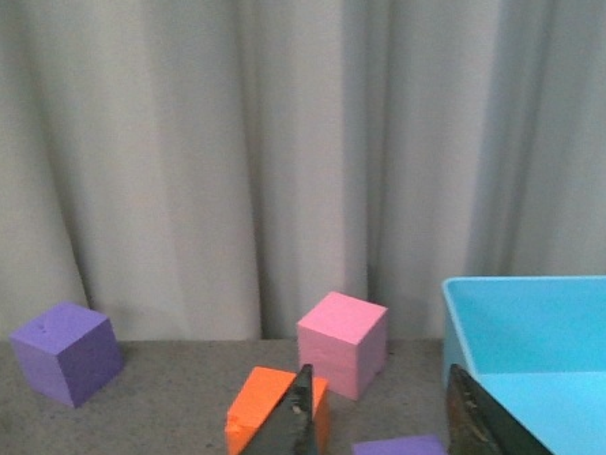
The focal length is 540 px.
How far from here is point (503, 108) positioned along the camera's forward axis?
1.583 feet

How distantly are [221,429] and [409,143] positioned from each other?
311 mm

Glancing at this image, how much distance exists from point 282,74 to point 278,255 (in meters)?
0.182

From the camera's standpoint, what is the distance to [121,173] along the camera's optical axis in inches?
19.88

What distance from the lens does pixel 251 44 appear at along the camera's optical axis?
48.2 centimetres

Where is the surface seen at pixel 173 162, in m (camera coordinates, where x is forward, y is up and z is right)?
(0.485, 0.056, -0.113)

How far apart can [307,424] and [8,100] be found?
0.474 m

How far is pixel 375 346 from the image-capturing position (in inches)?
19.31

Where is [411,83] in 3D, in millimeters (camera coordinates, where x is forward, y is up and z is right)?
(498, 131, 100)

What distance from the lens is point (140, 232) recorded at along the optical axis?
0.528m

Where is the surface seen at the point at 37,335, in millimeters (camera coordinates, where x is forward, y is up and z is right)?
(490, -98, -239)

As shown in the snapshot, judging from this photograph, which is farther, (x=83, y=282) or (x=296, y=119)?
(x=83, y=282)

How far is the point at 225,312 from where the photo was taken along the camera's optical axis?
1.824 ft

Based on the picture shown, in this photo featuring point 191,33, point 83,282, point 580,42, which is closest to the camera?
point 191,33

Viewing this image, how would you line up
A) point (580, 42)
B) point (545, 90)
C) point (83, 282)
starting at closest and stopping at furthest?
1. point (580, 42)
2. point (545, 90)
3. point (83, 282)

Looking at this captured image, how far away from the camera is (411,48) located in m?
0.485

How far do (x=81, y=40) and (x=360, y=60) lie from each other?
0.232 meters

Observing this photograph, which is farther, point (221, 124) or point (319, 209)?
point (319, 209)

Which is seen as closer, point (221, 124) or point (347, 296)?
point (221, 124)

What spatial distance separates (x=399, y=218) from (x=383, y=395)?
0.582ft

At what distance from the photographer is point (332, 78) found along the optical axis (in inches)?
17.75

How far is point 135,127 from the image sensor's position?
47.9cm

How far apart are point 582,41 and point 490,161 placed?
0.127 meters
